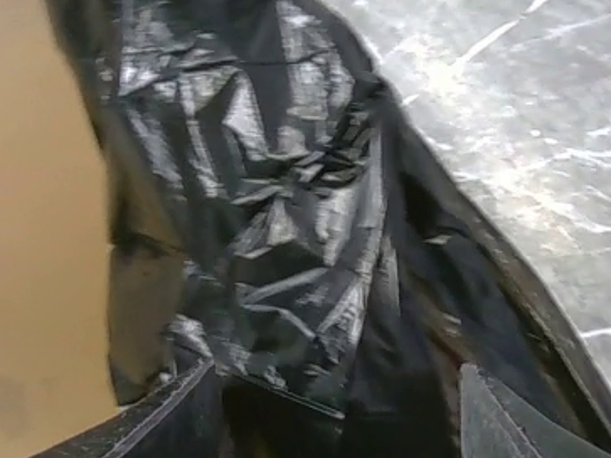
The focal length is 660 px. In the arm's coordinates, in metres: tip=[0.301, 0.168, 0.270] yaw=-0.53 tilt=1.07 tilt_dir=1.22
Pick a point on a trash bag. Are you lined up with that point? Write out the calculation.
Trash bag: at (298, 244)
Spot straight below the gripper: (338, 381)
Gap right in the image ≈ -0.010 m
Gap up in the image ≈ 0.033 m
Image right, in the arm's axes = (cos(yaw), sin(yaw)) = (cos(-0.53), sin(-0.53)) = (0.863, -0.506)
Image up, in the arm's axes = (-sin(yaw), cos(yaw)) = (0.506, 0.863)
Move = gap right × image right + gap up × image up = -0.010 × (0.863, -0.506) + 0.033 × (0.506, 0.863) = (0.008, 0.034) m
New position = tip + move = (0.301, 0.168) + (0.008, 0.034) = (0.309, 0.202) m
Distance to move = √(0.008² + 0.034²) = 0.035 m
Lined up (within 0.02 m)? 0.035 ≥ 0.02, so no
